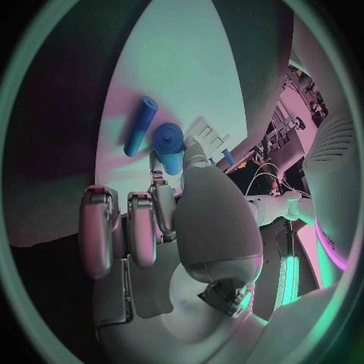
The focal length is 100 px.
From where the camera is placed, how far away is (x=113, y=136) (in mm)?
82

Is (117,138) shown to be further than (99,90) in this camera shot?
Yes

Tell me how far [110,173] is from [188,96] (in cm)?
12.4

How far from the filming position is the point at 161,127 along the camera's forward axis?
4.15 inches

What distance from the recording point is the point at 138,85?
0.06 meters

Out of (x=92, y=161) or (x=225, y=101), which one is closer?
(x=92, y=161)

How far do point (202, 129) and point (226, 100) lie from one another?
50mm

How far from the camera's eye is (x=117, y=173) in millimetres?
129

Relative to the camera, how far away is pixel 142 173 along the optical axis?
0.17 m

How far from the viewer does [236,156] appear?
48.0cm

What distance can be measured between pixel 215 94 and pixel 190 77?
0.04m

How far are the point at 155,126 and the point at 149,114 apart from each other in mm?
34

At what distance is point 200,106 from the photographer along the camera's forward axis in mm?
108

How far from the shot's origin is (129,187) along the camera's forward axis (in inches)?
7.26

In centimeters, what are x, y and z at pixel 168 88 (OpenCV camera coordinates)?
(-0.9, -6.4, 7.3)

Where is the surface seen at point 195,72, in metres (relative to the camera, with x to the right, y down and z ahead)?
(0.014, -0.077, 0.070)

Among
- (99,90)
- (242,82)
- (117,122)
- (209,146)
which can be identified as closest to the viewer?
(99,90)
